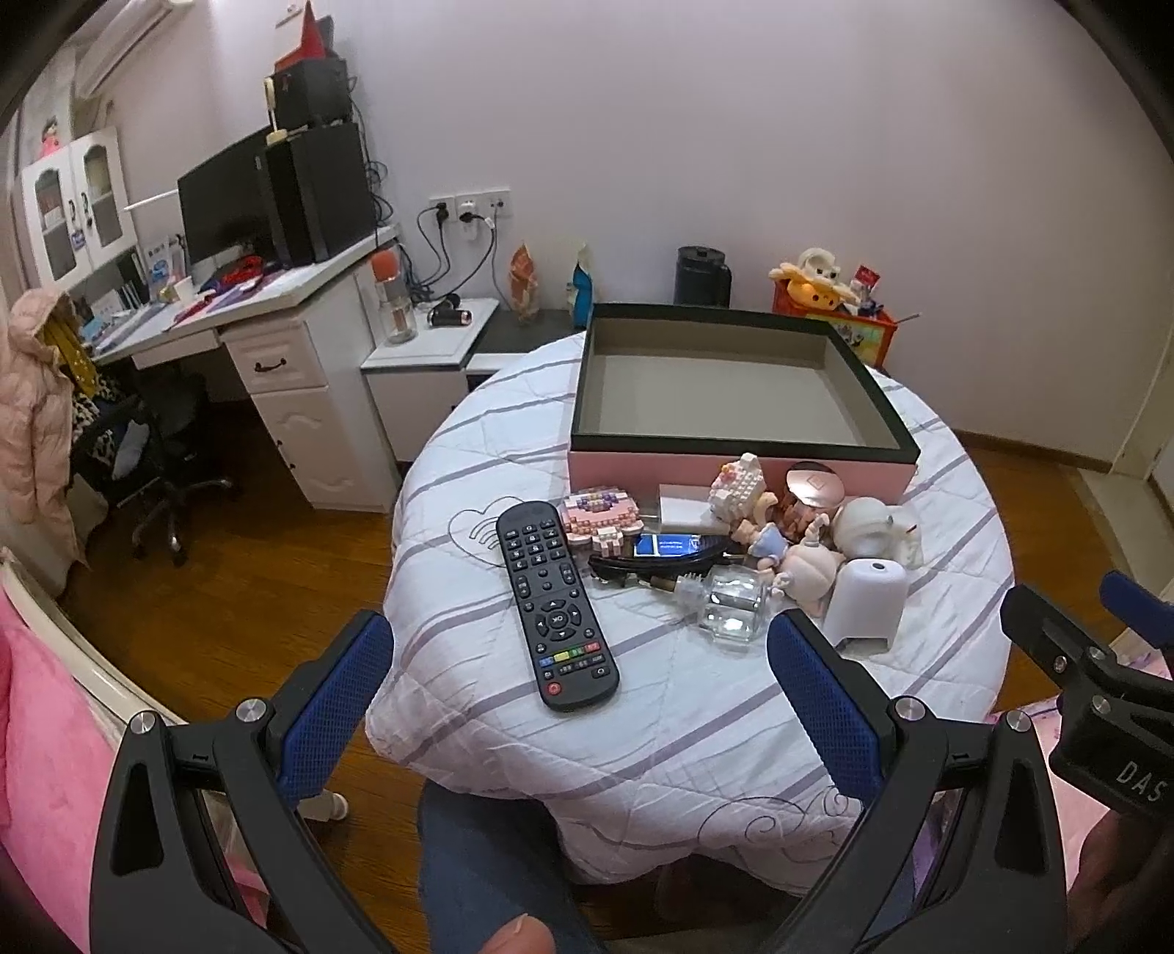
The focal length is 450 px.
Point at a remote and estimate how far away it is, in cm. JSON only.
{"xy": [556, 604], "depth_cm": 26.4}
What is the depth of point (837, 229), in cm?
100.4
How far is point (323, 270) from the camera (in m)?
0.862
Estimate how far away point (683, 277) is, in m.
1.091
